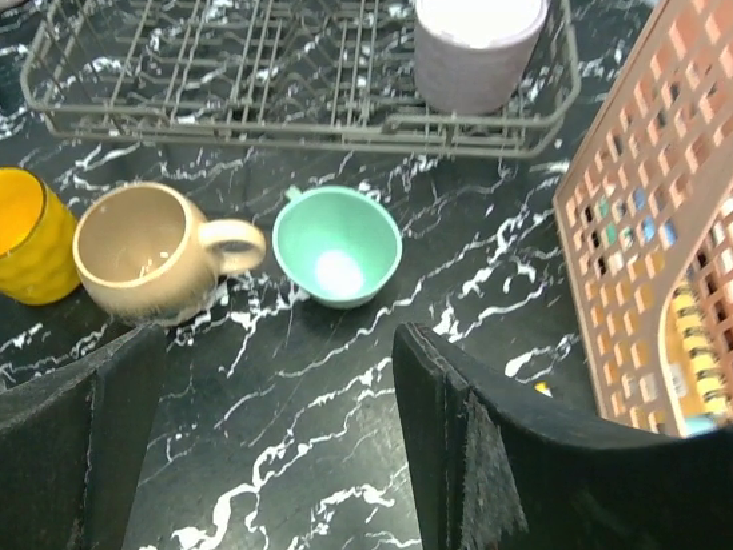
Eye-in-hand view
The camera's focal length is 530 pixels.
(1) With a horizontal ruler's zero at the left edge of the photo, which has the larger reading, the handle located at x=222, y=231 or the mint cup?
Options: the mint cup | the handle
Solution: the mint cup
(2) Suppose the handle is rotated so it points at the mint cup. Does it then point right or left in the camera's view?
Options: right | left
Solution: right
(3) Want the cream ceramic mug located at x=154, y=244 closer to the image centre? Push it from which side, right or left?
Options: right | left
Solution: left
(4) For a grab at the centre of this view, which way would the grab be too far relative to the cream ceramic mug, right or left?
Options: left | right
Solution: right
